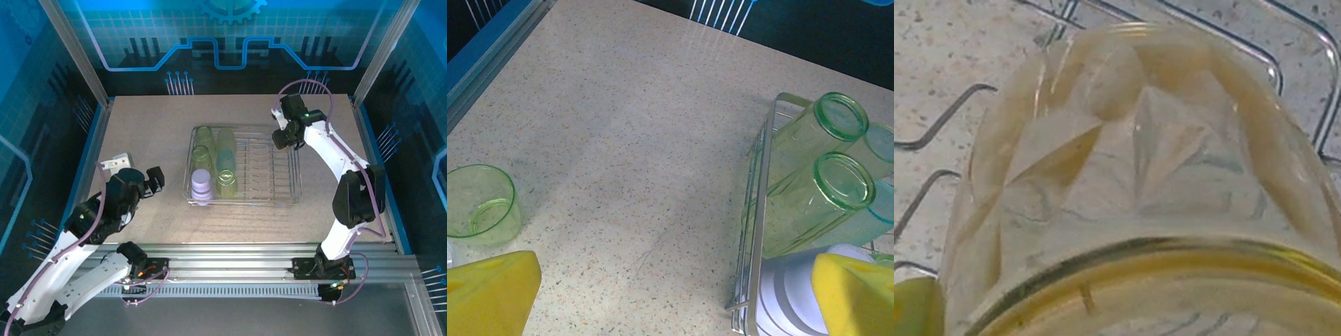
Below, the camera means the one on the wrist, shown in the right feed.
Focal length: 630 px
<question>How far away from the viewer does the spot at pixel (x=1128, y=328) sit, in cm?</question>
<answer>7.9 centimeters</answer>
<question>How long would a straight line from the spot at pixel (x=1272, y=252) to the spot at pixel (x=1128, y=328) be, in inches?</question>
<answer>0.8 inches</answer>
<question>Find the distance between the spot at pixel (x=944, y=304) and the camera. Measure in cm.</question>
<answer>8.8 centimeters</answer>
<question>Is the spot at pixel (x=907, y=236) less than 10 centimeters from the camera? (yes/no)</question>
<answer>no</answer>
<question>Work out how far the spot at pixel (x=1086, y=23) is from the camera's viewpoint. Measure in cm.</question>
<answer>23.0 centimeters</answer>
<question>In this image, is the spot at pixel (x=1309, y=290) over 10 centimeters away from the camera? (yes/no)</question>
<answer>no</answer>
